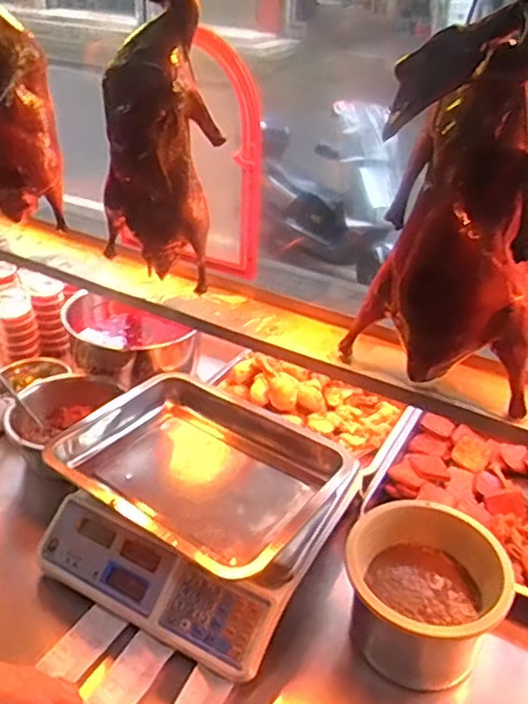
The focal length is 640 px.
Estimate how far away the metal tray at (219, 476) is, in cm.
90.2
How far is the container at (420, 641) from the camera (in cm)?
78.1
